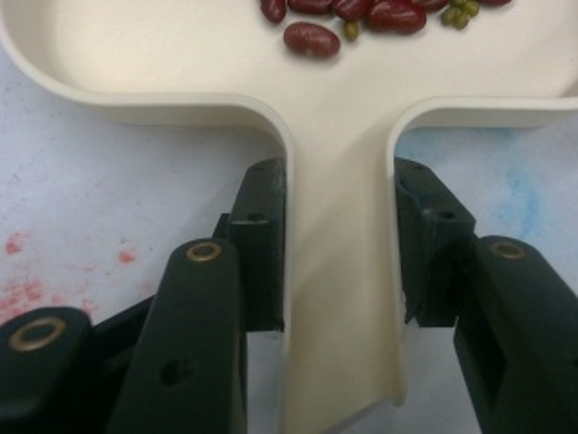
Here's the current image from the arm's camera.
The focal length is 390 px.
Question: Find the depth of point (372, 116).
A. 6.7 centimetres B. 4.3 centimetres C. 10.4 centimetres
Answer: C

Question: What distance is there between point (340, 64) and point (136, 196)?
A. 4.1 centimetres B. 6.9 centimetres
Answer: B

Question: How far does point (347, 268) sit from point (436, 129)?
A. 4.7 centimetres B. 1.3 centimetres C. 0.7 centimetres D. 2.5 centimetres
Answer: A

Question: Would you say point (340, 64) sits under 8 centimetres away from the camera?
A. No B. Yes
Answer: A

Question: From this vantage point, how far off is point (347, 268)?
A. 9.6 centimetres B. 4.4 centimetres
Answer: A

